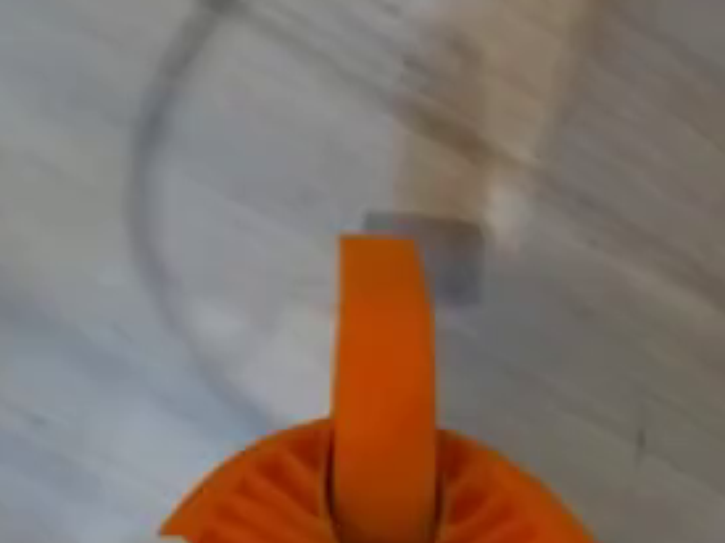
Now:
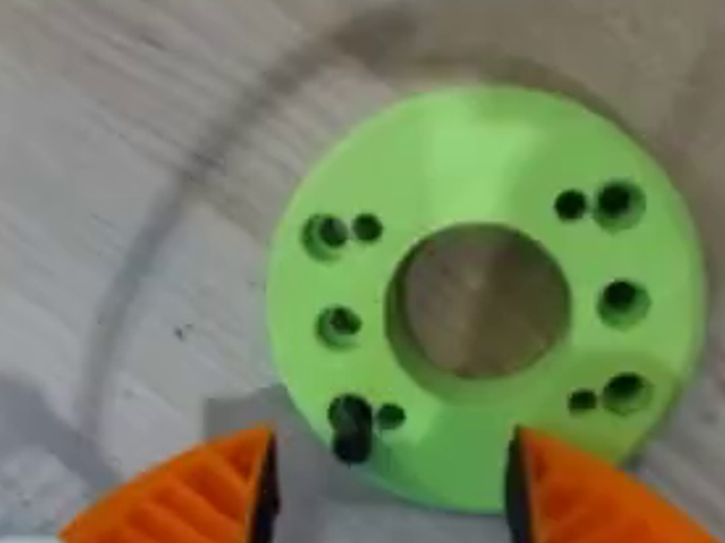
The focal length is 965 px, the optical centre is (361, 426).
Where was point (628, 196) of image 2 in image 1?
out of view
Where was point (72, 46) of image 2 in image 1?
out of view
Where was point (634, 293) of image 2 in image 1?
out of view
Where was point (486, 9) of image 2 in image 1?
out of view
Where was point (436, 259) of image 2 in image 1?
out of view
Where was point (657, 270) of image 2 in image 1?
out of view
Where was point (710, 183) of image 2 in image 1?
out of view
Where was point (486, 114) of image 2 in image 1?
out of view
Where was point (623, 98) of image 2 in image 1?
out of view
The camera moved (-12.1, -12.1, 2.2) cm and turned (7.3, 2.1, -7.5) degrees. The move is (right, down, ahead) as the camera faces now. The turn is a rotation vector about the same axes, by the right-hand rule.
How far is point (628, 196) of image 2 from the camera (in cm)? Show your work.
Same point in image 1: out of view, so can't triangulate
Depth by eye ≈ 19.0 cm
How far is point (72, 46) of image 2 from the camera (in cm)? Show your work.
Same point in image 1: out of view, so can't triangulate
Depth by eye ≈ 21.2 cm
